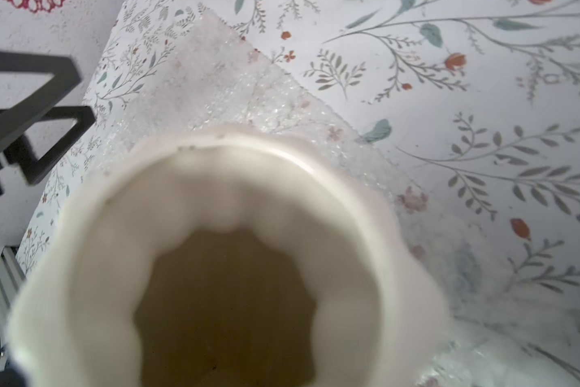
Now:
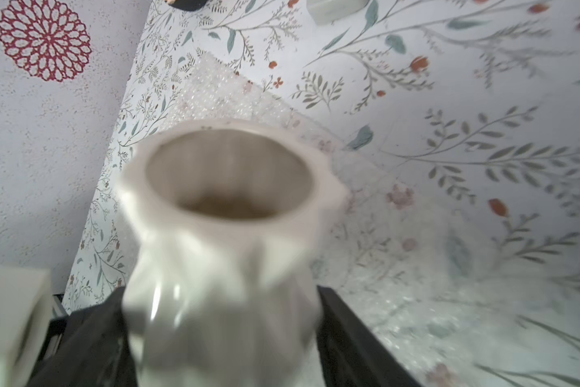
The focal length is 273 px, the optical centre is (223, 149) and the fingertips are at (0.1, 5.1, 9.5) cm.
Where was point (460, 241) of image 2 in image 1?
[473, 256]
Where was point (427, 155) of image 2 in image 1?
[449, 161]
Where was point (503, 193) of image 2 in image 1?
[528, 214]
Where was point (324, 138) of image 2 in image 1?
[336, 125]
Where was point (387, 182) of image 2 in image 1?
[401, 183]
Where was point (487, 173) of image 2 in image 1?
[513, 190]
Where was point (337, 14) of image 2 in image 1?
out of view
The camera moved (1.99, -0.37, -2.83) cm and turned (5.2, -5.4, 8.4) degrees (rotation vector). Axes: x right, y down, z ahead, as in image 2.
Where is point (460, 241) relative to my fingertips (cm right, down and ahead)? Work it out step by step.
Same point in image 1: (473, 256)
Lens distortion: small
With the camera's turn undone = (473, 256) rotated by (-5.2, 5.4, -8.4) degrees = (553, 253)
Parallax in x = 553 - 460 = 93 px
Pixels from centre = 553 - 223 = 330 px
Depth = (focal length × move right - pixels from centre × move ahead) / parallax = (273 × 1.99 - 330 × (-2.83)) / 93 = (543.27 - (-933.9)) / 93 = 1477.17 / 93 = 15.9 cm
Right of the camera ≈ 13.9 cm
Down from the camera ≈ 5.0 cm
Offset = (right, down, depth) - fingertips = (13.9, 5.0, 15.9) - (0.1, 5.1, 9.5) = (13.8, -0.1, 6.4) cm
Would closing now pinch that exact spot? no
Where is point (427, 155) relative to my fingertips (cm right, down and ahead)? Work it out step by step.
Same point in image 1: (449, 161)
Lens distortion: small
With the camera's turn undone = (449, 161) rotated by (-5.2, 5.4, -8.4) degrees = (498, 150)
Parallax in x = 498 - 427 = 71 px
Pixels from centre = 498 - 223 = 275 px
Depth = (focal length × move right - pixels from centre × move ahead) / parallax = (273 × 1.99 - 275 × (-2.83)) / 71 = (543.27 - (-778.25)) / 71 = 1321.52 / 71 = 18.6 cm
Right of the camera = (x - centre x) × depth / focal length = (427 - 223) × 18.6 / 273 = 13.9 cm
Down from the camera = (y - centre y) × depth / focal length = (155 - 149) × 18.6 / 273 = 0.4 cm
Offset = (right, down, depth) - fingertips = (13.9, 0.4, 18.6) - (0.1, 5.1, 9.5) = (13.8, -4.7, 9.1) cm
Would closing now pinch that exact spot? no
